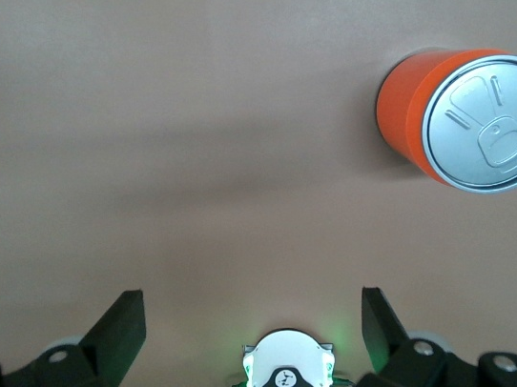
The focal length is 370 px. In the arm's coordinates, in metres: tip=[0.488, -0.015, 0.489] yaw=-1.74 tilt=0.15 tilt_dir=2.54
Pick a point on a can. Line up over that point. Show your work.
Can: pixel (476, 115)
Where the gripper would land: (286, 124)
Gap right in the image: about 0.224 m
Gap up in the image: about 0.041 m
Image right, in the arm's axes = (cos(yaw), sin(yaw)) = (cos(-1.74), sin(-1.74)) = (-0.168, -0.986)
Image up, in the arm's axes = (-sin(yaw), cos(yaw)) = (0.986, -0.168)
Move = gap right * image right + gap up * image up = 0.224 * (-0.168, -0.986) + 0.041 * (0.986, -0.168) = (0.003, -0.228) m
New position = tip + move = (0.488, -0.015) + (0.003, -0.228) = (0.491, -0.243) m
Length of the move = sqrt(0.003^2 + (-0.228)^2) = 0.228 m
Lined up to begin with (within 0.02 m)? 0.228 >= 0.02, so no
